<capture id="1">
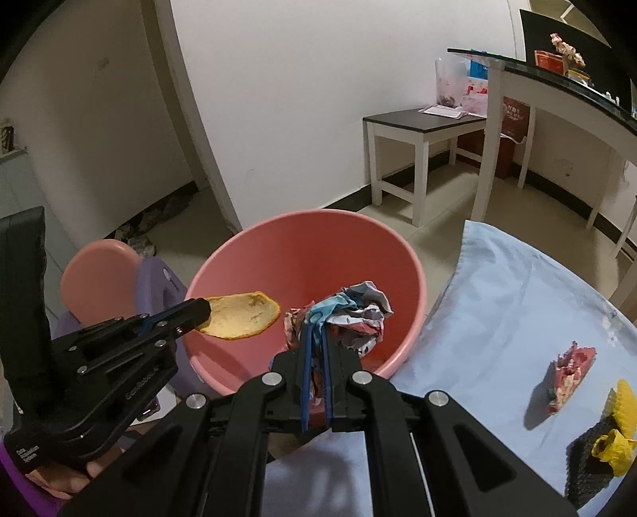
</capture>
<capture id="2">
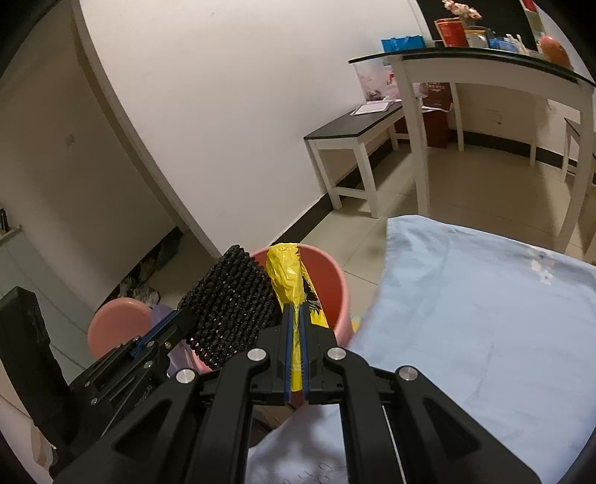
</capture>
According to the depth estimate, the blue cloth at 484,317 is 0.18 m from the camera.
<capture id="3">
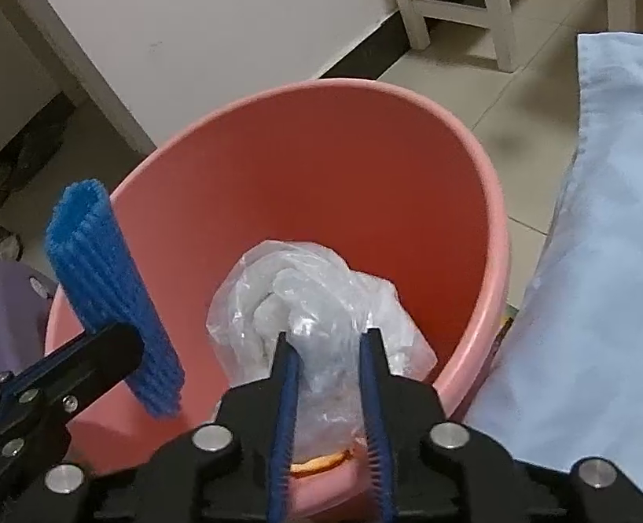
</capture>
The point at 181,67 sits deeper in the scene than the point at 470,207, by 0.59 m.
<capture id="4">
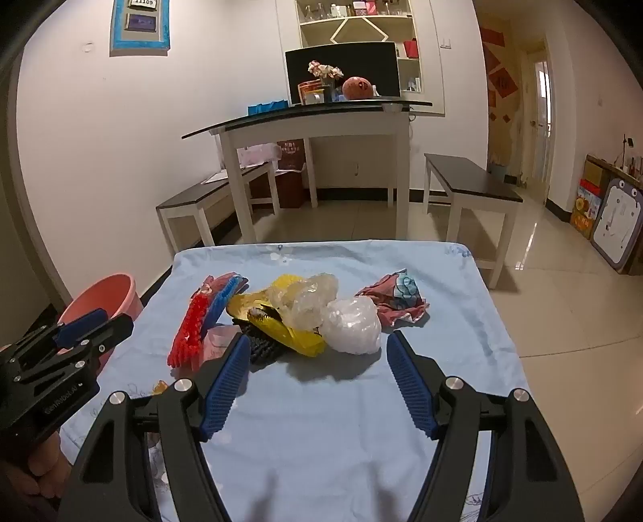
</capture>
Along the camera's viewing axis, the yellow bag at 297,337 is 0.23 m out.
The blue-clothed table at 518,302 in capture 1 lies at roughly 0.18 m from the camera.
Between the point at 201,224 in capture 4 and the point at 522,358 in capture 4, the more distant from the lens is the point at 201,224 in capture 4.
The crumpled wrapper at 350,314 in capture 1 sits 0.13 m from the camera.
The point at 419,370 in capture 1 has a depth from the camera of 0.16 m.
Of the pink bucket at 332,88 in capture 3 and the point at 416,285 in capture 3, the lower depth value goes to the pink bucket at 332,88 in capture 3.
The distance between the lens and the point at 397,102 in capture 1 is 0.94 m.
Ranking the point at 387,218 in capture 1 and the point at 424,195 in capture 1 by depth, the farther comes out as the point at 387,218 in capture 1.
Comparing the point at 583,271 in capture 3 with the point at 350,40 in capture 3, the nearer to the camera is the point at 583,271 in capture 3.
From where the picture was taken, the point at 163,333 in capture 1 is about 0.12 m away.
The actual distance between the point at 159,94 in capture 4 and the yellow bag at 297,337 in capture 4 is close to 1.47 m.
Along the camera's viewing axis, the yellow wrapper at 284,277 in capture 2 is 0.13 m out.
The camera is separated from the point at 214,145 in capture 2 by 0.75 m.
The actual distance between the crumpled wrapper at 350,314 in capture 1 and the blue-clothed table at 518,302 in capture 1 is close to 0.19 m.
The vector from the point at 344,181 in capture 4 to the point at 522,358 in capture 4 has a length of 1.74 m.
